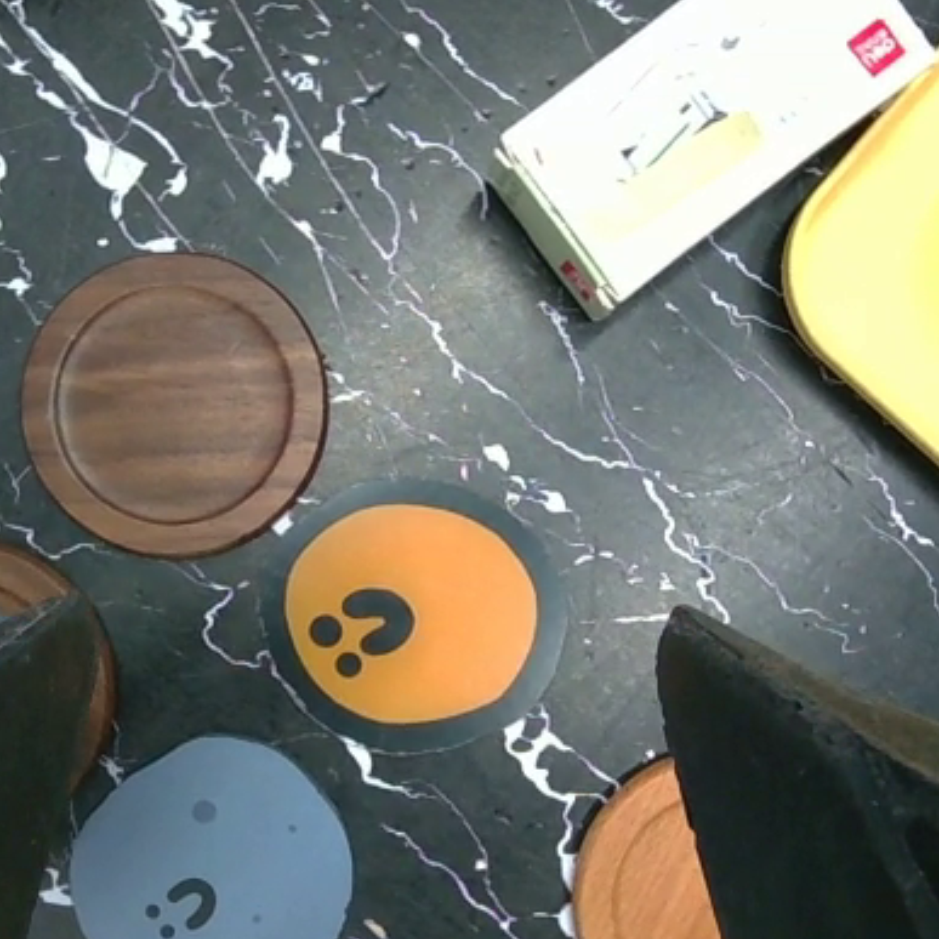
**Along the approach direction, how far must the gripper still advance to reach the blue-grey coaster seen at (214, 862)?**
1.9 cm

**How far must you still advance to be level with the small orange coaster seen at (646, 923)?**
0.5 cm

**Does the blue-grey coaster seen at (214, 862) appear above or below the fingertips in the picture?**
below

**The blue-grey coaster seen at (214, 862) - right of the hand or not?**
no

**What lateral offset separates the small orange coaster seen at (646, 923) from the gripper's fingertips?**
8.0 cm right

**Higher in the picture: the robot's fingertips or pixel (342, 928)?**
the robot's fingertips

